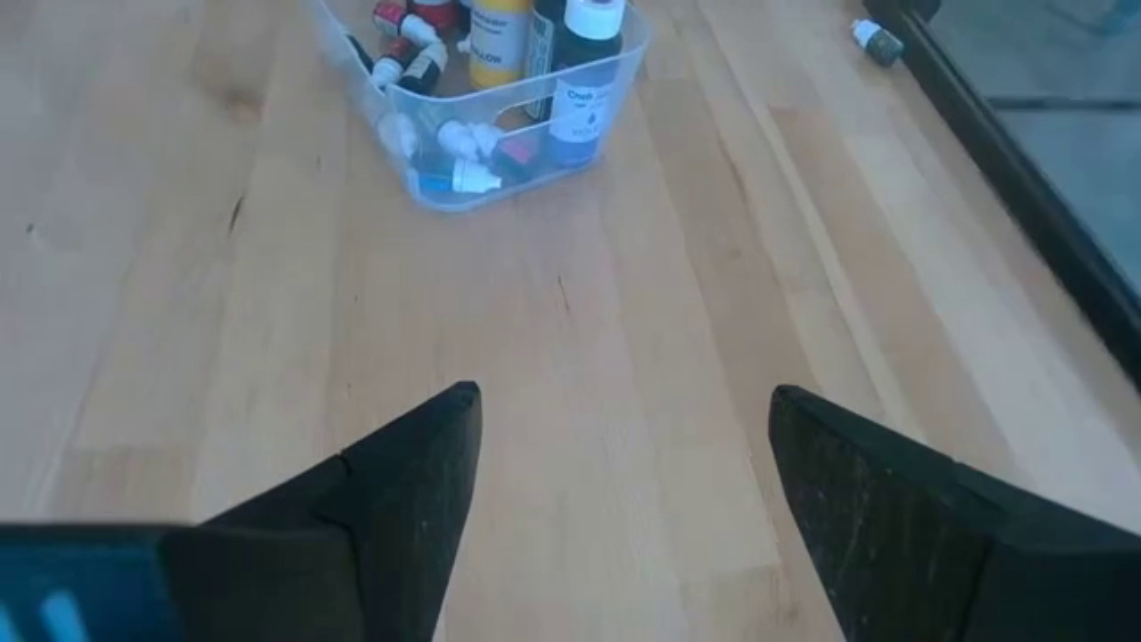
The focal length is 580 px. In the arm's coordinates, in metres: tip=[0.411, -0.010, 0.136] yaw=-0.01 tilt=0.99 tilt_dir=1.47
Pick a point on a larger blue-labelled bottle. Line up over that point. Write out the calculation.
Larger blue-labelled bottle: at (589, 38)
Where the gripper would land: (548, 581)
Offset right in the picture ~ 0.005 m
Offset up in the picture ~ 0.220 m
Picture right, in the arm's axes = (cos(yaw), sin(yaw)) = (cos(-0.01), sin(-0.01)) = (1.000, -0.010)
Picture up, in the arm's axes = (-sin(yaw), cos(yaw)) = (0.010, 1.000)
Move = offset right * picture right + offset up * picture up = 0.005 * (1.000, -0.010) + 0.220 * (0.010, 1.000) = (0.007, 0.220) m
Target = tip + move = (0.411, -0.010) + (0.007, 0.220) = (0.418, 0.210) m
Length of the move = sqrt(0.007**2 + 0.220**2) = 0.220 m
Already lined up (within 0.02 m)? 0.220 >= 0.02, so no
